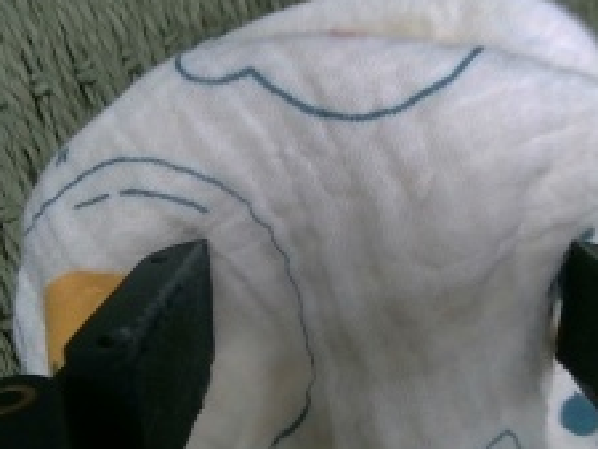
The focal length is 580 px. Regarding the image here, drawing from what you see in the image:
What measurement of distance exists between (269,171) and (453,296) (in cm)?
3.2

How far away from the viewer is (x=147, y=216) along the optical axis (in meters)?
0.085

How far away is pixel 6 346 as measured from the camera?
0.457 feet

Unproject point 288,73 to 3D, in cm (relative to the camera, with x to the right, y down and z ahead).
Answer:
(-0.1, -2.1, 8.0)

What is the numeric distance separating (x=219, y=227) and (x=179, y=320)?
1.6 centimetres

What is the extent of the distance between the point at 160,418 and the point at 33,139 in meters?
0.090

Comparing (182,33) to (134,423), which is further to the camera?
(182,33)

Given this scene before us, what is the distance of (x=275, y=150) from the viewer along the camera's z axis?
0.082m

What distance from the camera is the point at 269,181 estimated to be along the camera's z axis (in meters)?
0.082

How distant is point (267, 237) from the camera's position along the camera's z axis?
85 mm

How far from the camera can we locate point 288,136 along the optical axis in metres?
0.081

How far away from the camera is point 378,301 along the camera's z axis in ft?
0.275

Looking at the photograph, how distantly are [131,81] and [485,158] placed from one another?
8.3cm

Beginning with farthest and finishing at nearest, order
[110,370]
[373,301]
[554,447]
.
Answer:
1. [554,447]
2. [373,301]
3. [110,370]

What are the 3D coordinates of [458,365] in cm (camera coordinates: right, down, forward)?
(2.5, 2.2, 8.6)

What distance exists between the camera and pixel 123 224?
0.086m

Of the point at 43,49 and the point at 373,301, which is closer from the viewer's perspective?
the point at 373,301

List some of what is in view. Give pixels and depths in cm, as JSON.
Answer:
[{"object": "cloth", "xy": [399, 192], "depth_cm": 9.0}]
